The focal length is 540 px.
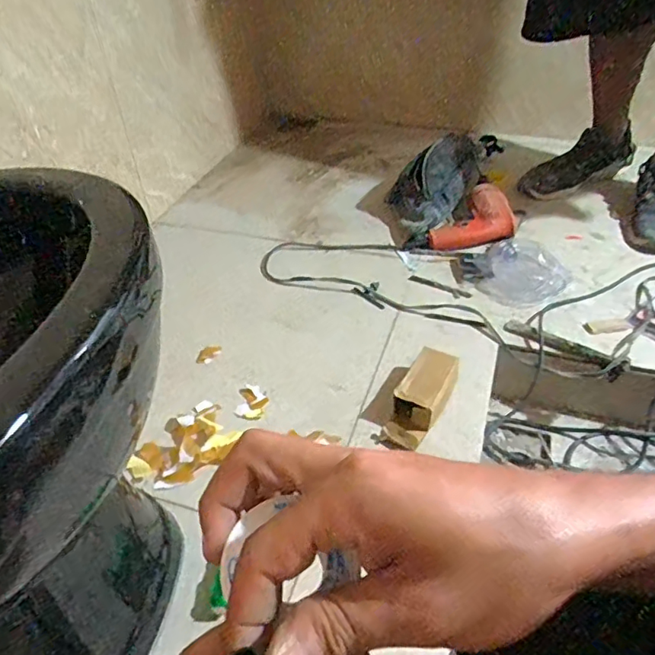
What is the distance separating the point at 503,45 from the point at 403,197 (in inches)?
17.92

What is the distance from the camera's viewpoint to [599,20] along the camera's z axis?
39.43 inches

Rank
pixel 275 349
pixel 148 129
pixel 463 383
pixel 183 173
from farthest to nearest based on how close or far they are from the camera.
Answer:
pixel 183 173 → pixel 148 129 → pixel 275 349 → pixel 463 383

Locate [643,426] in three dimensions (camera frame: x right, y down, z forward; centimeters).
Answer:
(47.0, 14.8, 79.9)

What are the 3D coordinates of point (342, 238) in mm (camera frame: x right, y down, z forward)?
(30, -183, 1102)

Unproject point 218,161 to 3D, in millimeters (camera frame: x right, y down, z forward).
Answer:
(-275, -422, 1363)

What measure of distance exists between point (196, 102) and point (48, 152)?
0.47m

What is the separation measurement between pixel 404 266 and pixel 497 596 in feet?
2.85

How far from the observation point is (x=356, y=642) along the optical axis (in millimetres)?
167

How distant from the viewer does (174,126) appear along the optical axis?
1.22 metres

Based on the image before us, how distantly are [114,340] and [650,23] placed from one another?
1.01 metres

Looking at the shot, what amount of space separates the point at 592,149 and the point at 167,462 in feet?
3.58

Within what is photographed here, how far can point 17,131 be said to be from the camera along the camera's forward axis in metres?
0.85

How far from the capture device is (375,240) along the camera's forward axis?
1079mm

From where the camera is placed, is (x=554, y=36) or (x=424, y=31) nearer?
(x=554, y=36)

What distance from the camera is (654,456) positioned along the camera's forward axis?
0.80 meters

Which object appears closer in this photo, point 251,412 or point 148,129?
point 251,412

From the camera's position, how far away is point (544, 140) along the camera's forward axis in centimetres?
127.8

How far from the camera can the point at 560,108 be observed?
47.08 inches

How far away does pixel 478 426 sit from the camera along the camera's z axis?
0.73 m

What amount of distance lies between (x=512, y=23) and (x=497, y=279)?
62.6 centimetres

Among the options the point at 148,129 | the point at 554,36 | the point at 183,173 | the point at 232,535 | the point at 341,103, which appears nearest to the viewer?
the point at 232,535

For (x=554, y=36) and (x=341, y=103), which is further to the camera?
(x=341, y=103)
